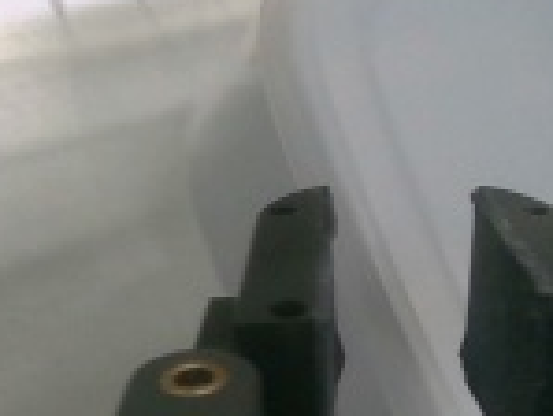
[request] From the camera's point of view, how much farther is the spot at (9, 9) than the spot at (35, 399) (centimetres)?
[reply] 9.4 cm
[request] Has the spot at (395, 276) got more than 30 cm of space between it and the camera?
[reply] nope
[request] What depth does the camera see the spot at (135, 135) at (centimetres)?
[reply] 22.3 cm
